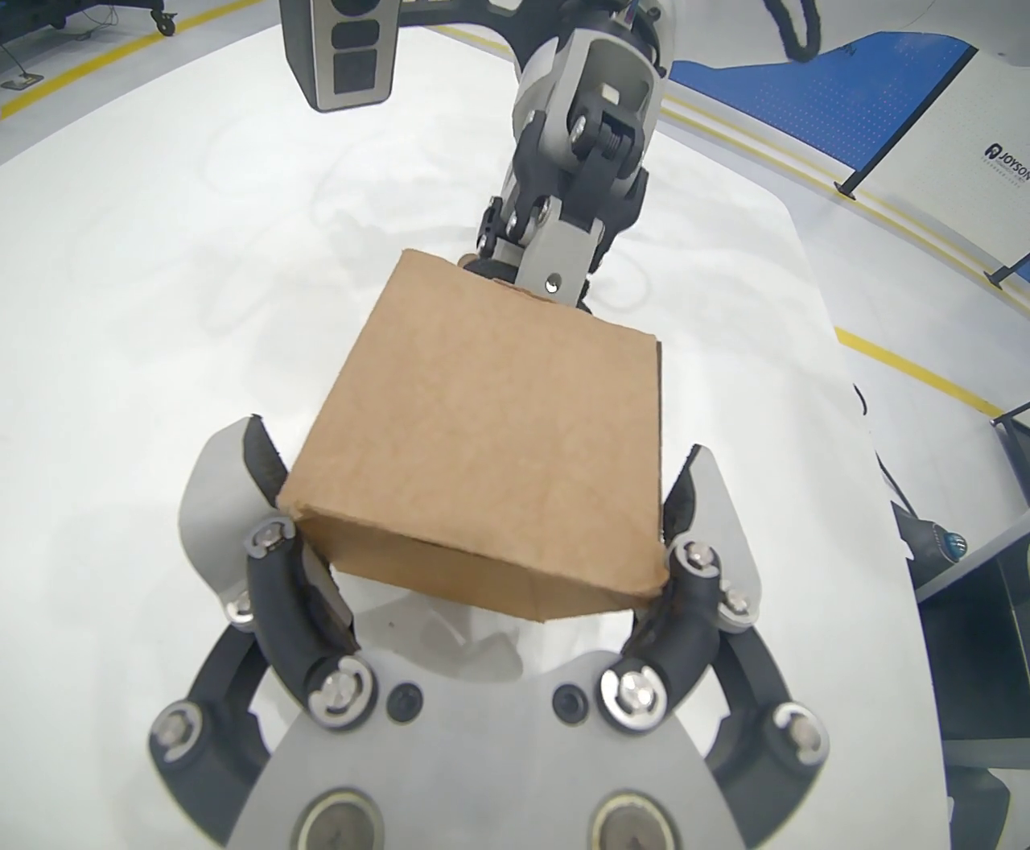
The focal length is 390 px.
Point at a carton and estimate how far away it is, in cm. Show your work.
Pixel: (491, 435)
Edges: (329, 392), (661, 513)
Span in pixels = √((661 - 329)² + (513 - 392)²) = 353 px
Actual span ≈ 8.3 cm
Distance from the camera = focal length · actual span / span in pixels = 390 · 8.3 / 353 = 9.2 cm
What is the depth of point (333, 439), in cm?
8.2
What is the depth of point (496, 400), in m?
0.096
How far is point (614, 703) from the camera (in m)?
0.057
